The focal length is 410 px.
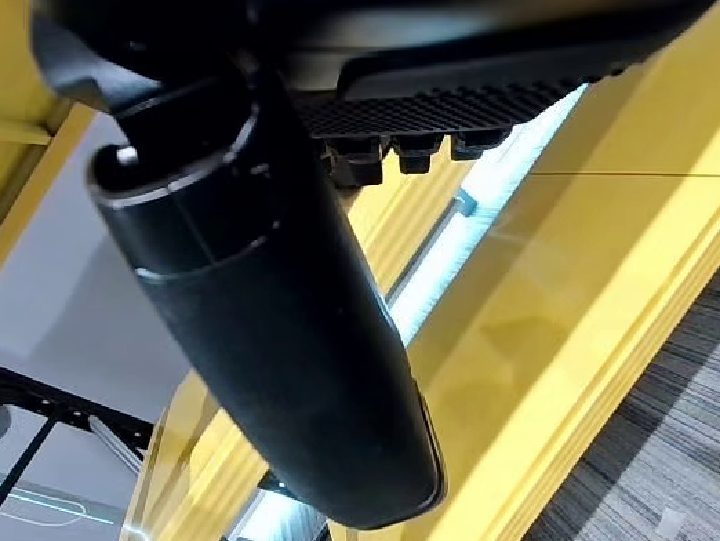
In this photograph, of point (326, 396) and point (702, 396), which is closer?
point (326, 396)

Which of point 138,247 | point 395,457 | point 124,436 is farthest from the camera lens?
point 124,436

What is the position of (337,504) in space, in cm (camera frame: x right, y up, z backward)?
(-0.5, -5.4, -9.4)

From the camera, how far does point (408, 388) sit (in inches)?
3.54

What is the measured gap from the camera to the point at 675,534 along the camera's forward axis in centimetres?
54.9

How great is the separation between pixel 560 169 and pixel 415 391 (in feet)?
2.796

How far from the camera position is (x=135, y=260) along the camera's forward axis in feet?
0.214

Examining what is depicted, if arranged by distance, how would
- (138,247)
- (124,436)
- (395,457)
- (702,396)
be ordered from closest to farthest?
(138,247), (395,457), (702,396), (124,436)

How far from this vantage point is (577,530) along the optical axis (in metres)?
0.649

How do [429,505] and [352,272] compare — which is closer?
[352,272]

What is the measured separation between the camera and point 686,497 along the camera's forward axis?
0.562 m

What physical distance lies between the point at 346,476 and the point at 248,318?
45 mm

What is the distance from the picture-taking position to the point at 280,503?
133.1 cm

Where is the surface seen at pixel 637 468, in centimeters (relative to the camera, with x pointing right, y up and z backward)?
(43.9, -31.2, -62.9)

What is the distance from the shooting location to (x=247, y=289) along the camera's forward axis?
2.57 inches

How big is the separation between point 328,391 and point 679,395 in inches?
30.89

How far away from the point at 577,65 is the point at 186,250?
0.061 m

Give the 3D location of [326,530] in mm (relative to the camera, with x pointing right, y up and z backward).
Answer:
(-88, -681, -1074)

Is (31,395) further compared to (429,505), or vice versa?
(31,395)

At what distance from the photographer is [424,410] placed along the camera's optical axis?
0.320 ft

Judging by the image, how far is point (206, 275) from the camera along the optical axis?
0.064 meters

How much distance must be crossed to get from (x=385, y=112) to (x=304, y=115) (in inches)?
0.56

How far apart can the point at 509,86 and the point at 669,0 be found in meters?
0.021
